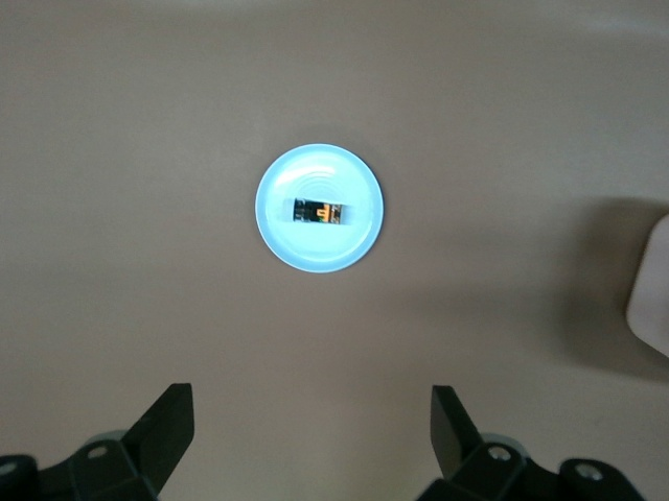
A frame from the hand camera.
What's the z-distance of the spot at (182, 78) from the camera? (Unit: millimeters)
Answer: 590
Depth check: is the spot at (258, 468) in front of the switch at (319, 213) from the camera's point of view? Return a boolean.
Answer: False
How far does the camera sit from the spot at (547, 319)? (Unit: millimeters)
Answer: 599
Estimate the distance from the camera to the spot at (299, 351). (Unit: millimeters)
Answer: 639
Checking: how far is the spot at (445, 311) from my camera right now? (Unit: millimeters)
Answer: 610
Depth estimate for the spot at (596, 365), please. (Unit: millimeters)
Answer: 603
How far from the camera would you say the spot at (501, 199) is? (Unit: millimeters)
Answer: 578
What distance separates the switch at (319, 213) from the spot at (501, 199)? (Unit: millimeters)
Answer: 261
